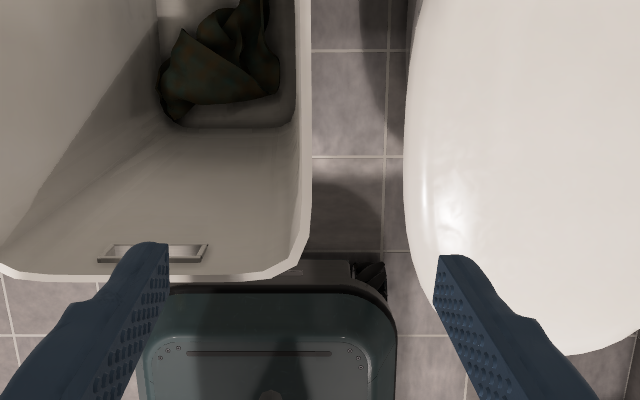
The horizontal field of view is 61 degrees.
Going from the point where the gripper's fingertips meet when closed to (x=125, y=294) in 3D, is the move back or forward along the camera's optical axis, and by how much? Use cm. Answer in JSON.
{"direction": "back", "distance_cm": 3.7}

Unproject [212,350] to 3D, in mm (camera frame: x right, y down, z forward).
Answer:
(-181, 253, 916)

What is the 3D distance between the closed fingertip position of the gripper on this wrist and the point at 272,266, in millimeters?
355

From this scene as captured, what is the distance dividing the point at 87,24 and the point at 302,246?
45.5 centimetres

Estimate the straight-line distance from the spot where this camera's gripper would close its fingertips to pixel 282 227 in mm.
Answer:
424

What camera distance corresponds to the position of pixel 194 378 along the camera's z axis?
3.062 ft

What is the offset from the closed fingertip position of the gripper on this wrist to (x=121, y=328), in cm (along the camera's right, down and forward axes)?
(-3.8, 0.5, -5.0)

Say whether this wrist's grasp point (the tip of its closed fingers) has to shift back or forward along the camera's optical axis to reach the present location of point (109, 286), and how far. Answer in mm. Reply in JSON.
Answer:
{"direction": "back", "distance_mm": 34}

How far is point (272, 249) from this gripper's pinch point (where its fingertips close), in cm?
38.9

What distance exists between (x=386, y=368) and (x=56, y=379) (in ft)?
3.04

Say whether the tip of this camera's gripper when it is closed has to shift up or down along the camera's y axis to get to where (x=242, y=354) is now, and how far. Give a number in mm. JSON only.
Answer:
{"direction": "down", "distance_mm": 237}

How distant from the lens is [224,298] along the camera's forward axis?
951 mm

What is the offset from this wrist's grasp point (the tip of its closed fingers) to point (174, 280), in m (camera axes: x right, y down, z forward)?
(-0.135, 0.055, 0.358)

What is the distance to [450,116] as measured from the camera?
0.59 m

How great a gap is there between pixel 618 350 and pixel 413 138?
0.92m

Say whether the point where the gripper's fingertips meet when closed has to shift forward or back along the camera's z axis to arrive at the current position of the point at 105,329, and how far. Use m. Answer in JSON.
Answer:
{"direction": "back", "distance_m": 0.051}

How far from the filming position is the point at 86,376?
0.330ft

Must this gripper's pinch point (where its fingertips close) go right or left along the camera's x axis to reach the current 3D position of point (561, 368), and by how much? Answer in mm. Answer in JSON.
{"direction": "right", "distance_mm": 54}

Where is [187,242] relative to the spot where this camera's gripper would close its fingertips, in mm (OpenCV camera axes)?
(-138, 23, 419)

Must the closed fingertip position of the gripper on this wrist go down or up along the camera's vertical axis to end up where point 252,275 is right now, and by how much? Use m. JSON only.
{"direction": "down", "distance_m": 0.050}
